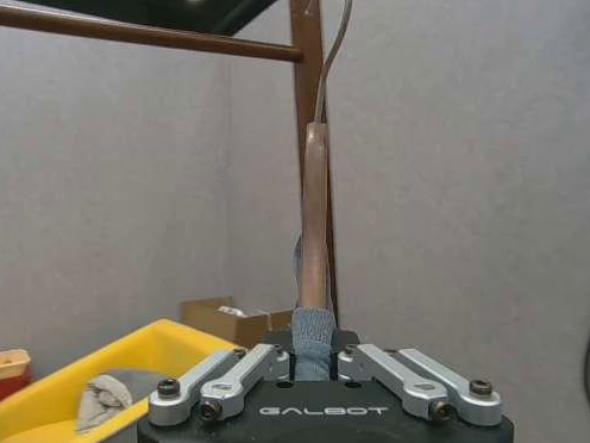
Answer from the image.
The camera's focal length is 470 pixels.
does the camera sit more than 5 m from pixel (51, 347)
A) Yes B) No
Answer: B
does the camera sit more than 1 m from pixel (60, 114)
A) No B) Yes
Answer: B
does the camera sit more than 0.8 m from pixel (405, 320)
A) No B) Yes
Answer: B
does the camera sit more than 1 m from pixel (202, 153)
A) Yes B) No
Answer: A
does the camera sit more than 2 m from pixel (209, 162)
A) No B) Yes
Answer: B
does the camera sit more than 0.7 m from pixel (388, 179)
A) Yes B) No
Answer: A
